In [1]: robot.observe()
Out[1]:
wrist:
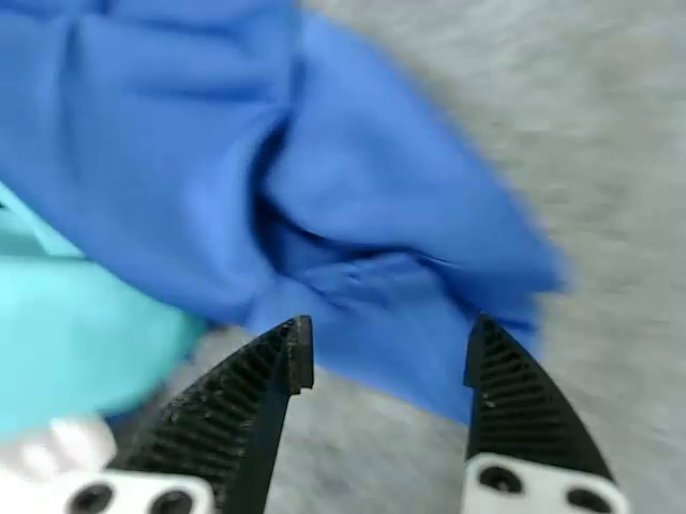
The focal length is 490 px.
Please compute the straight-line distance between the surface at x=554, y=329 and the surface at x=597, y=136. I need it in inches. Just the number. 2.7
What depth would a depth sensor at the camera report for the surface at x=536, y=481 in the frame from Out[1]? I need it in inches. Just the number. 2.9
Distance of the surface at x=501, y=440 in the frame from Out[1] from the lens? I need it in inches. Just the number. 3.4
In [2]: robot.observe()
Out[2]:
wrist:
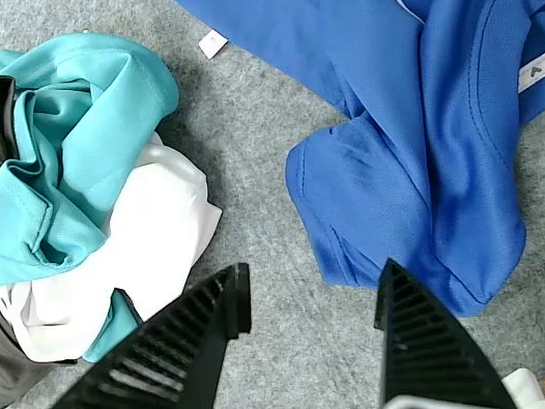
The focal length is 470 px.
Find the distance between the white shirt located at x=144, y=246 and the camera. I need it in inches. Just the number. 13.0
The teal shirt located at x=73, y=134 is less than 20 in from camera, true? Yes
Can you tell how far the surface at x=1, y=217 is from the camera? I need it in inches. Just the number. 12.7
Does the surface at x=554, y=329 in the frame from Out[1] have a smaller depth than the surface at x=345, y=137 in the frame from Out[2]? Yes
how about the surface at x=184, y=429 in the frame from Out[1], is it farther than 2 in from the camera Yes
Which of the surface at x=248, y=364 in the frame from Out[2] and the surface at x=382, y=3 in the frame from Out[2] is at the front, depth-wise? surface at x=382, y=3 in the frame from Out[2]
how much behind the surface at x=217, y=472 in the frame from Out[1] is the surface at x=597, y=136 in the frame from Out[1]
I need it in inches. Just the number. 3.4
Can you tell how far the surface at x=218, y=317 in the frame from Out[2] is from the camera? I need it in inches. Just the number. 4.5
